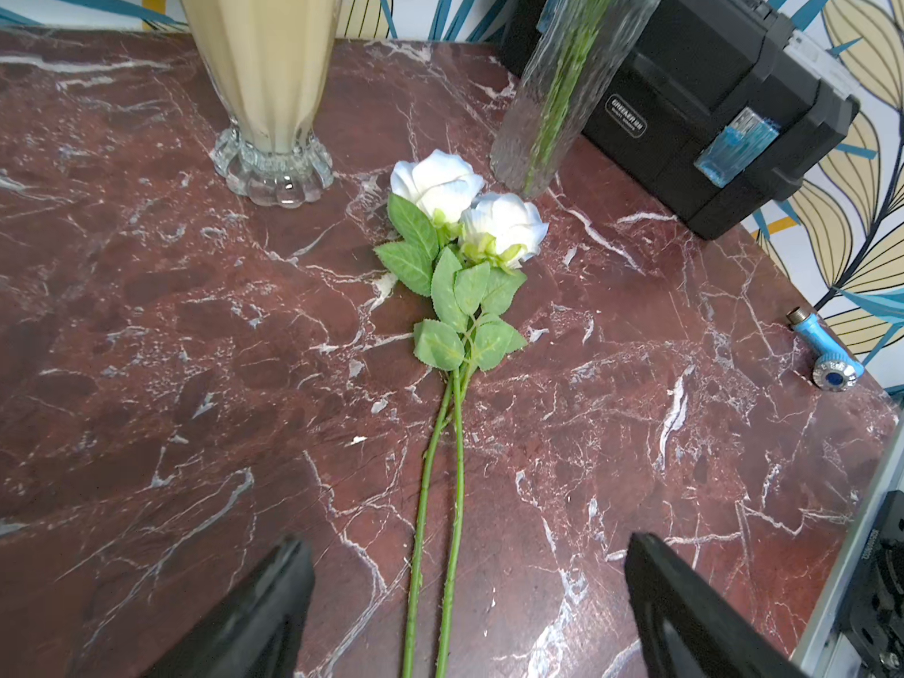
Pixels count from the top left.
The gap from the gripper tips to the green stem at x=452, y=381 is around 20.1 cm.
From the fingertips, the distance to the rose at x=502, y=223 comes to 27.0 cm.
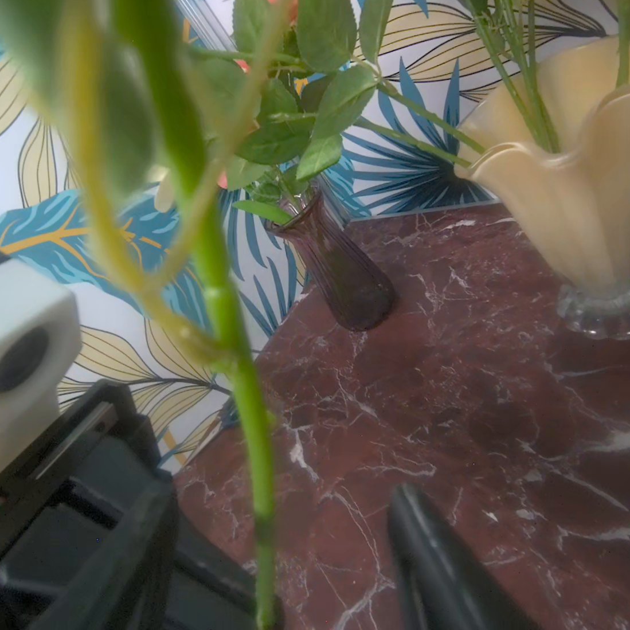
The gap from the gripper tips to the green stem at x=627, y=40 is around 38.2 cm.
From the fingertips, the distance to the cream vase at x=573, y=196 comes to 30.8 cm.
